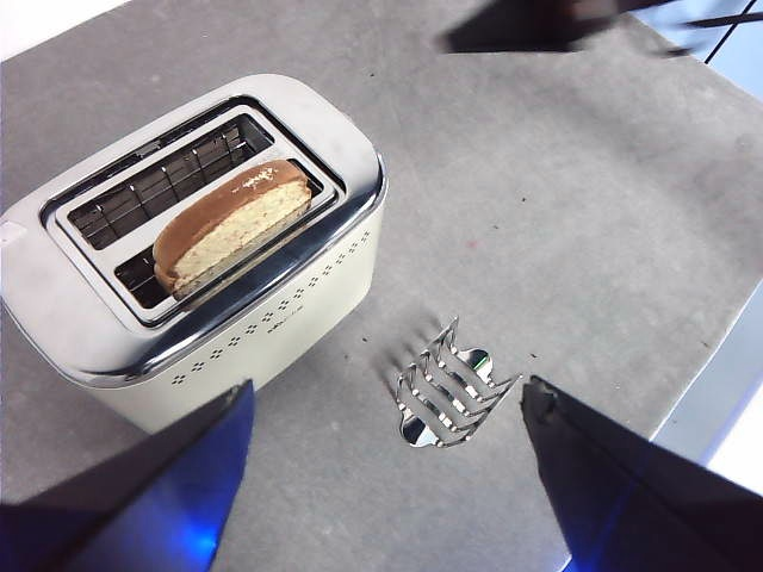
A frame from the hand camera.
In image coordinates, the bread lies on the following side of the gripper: left.
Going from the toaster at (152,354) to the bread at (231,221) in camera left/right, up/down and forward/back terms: 1.9 inches right, 3.0 inches up and 0.3 inches back.
